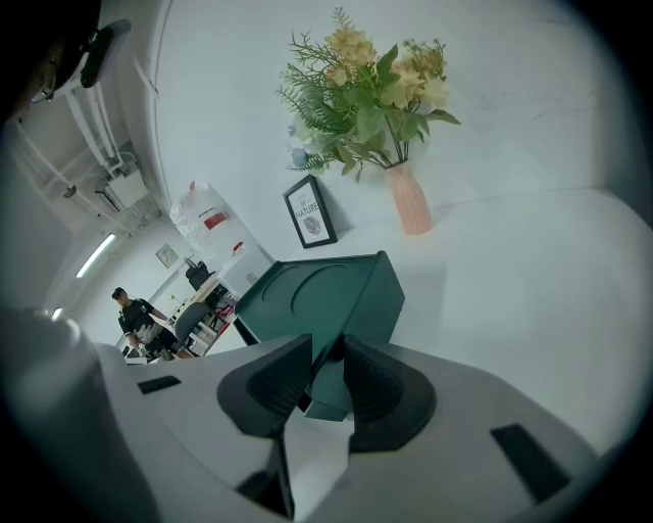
1. Out of the surface at column 338, row 247 and the surface at column 419, row 199, which is closer in? Reply in plain English.
I'd say the surface at column 419, row 199.
2. is the surface at column 211, row 254 nearer to camera compared to the surface at column 325, row 161
Write 1 for yes and 0 for no.
0
3. Which one is deeper in the image, the surface at column 296, row 180 or the surface at column 255, row 228? Reply in plain English.
My answer is the surface at column 255, row 228.
4. Give me the range from the camera to the surface at column 242, row 162. Reply in plain English.
Depth: 0.495 metres.
5. Straight-line distance, the surface at column 338, row 247 to the surface at column 296, row 180? Reply in plain English.
The distance is about 0.245 metres.
6. How far is the surface at column 255, row 228 to the surface at column 325, row 161? Reply in plain English.
Roughly 0.645 metres.
